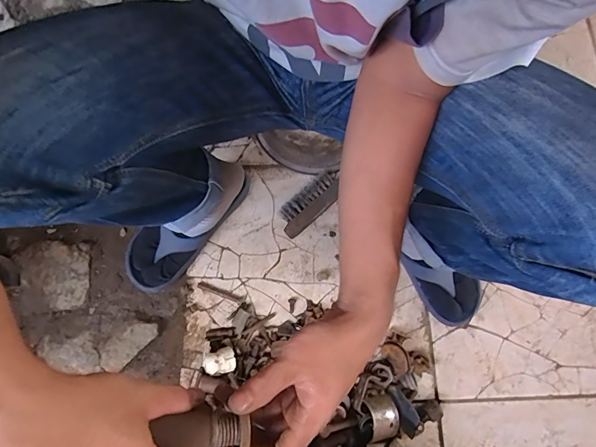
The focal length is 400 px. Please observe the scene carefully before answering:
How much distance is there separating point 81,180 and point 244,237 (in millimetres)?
398

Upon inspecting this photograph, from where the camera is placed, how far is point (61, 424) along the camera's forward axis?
7.73 inches

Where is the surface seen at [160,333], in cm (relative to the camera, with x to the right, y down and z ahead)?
(-22.1, 17.6, 63.5)

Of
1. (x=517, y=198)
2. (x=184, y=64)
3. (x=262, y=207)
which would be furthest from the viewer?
(x=262, y=207)

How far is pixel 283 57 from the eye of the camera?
41.5 cm

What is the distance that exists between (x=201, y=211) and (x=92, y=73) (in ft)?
0.847

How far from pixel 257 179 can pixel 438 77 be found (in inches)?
16.91

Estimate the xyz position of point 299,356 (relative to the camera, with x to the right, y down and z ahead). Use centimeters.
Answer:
(0.1, 9.7, 28.7)

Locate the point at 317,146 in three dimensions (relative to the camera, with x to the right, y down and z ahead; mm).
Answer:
(31, -122, 631)

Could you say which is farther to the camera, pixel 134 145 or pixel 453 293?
pixel 453 293

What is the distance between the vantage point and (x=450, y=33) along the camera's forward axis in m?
0.287

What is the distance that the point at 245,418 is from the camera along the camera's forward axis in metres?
0.270

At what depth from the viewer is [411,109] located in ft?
1.142

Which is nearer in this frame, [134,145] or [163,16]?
[134,145]

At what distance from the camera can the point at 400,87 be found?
1.141 ft

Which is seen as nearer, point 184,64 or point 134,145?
point 134,145

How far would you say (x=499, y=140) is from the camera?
0.297 meters

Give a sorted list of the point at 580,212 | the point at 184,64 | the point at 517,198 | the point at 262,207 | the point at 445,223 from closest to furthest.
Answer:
the point at 580,212
the point at 517,198
the point at 184,64
the point at 445,223
the point at 262,207

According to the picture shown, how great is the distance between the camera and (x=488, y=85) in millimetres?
322

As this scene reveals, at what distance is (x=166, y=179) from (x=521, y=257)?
34.4 centimetres

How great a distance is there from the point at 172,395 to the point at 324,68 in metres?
0.334

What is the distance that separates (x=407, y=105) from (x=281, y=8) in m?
0.134

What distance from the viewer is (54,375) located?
0.203 m
